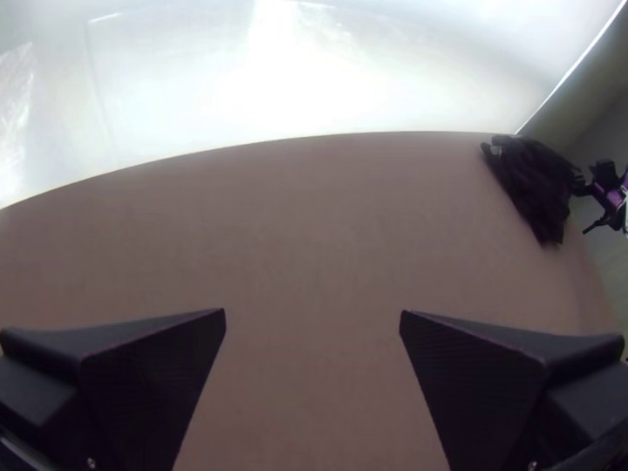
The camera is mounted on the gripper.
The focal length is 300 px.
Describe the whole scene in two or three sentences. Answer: A camera looks past two dark gripper fingers at a mostly bare, brownish surface. A pale, shiny panel rises behind it, and a dark, crumpled-looking bundle lies at the far right corner. Near the right edge there is also a black and purple object.
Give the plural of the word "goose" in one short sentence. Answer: The plural of "goose" is "geese".
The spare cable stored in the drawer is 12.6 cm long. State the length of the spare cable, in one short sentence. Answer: The spare cable is 12.6 cm long.
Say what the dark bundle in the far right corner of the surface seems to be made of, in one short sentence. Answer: It seems to be made of fabric.
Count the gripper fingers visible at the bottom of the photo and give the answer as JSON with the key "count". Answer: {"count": 2}
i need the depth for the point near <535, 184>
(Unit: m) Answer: I'd say 0.479 metres.
